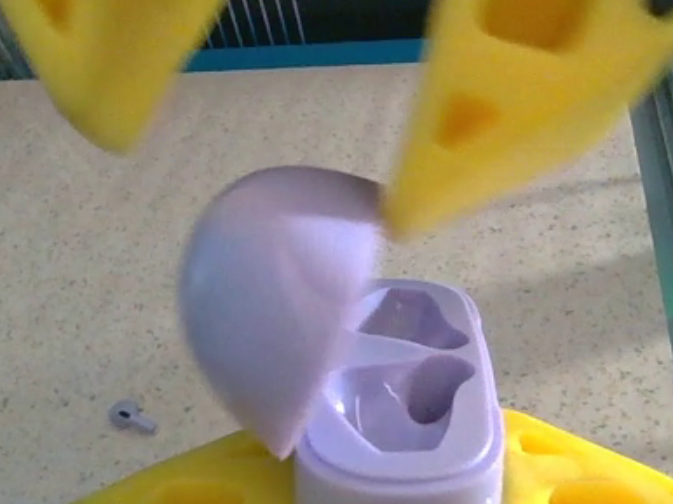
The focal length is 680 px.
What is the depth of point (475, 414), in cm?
6.5
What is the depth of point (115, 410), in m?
0.419
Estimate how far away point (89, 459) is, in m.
0.400
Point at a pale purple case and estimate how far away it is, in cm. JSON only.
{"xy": [398, 485], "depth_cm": 5.5}
